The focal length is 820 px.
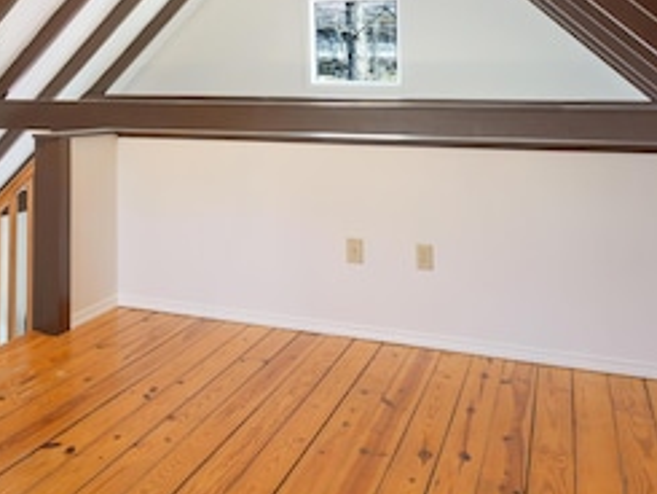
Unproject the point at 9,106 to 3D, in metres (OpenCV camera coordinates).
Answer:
(-2.36, -1.04, 5.74)

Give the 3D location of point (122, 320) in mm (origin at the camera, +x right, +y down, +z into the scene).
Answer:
(-1068, 388, 4188)

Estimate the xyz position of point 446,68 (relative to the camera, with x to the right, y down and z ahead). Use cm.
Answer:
(85, -138, 662)

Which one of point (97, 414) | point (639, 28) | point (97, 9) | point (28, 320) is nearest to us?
point (639, 28)

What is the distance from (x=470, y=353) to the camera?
13.5ft

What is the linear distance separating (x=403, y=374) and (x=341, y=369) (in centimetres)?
25

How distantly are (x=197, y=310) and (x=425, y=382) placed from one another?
128 centimetres

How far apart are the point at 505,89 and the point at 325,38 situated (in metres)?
1.41

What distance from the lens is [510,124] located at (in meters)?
6.24

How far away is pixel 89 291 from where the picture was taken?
4.13 metres

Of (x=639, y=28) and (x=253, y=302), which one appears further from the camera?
(x=253, y=302)

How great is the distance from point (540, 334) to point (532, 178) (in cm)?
69

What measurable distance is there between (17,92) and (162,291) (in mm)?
2468

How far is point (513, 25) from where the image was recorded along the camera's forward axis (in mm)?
6431

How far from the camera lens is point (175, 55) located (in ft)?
23.0

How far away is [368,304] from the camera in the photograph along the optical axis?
4194 mm

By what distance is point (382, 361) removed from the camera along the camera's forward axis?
12.8 ft

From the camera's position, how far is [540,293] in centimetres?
403

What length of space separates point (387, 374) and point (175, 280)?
127 cm

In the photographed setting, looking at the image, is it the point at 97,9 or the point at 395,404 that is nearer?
the point at 395,404

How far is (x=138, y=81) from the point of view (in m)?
7.13

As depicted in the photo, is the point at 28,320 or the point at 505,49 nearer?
the point at 28,320

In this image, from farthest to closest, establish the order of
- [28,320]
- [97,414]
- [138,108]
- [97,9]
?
[138,108], [97,9], [28,320], [97,414]
